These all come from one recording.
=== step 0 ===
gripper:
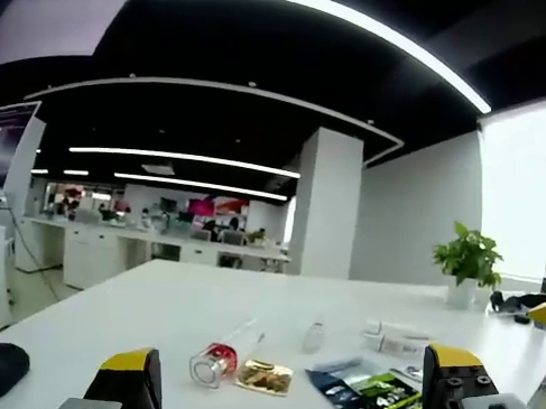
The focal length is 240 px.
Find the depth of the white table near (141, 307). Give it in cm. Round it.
41
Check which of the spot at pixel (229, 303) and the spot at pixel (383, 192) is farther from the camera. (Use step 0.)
spot at pixel (383, 192)
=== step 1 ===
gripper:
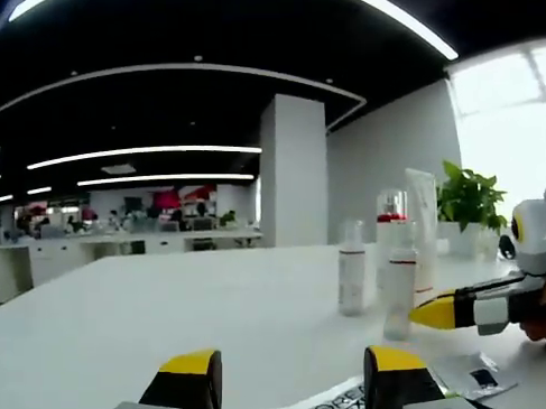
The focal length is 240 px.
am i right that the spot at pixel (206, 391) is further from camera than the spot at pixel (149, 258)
No
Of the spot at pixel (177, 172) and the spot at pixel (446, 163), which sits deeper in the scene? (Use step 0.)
spot at pixel (177, 172)
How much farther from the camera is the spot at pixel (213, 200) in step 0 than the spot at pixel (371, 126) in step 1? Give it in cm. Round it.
233
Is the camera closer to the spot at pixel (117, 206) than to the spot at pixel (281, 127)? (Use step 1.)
No
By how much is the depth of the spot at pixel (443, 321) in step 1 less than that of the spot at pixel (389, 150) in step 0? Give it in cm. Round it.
327
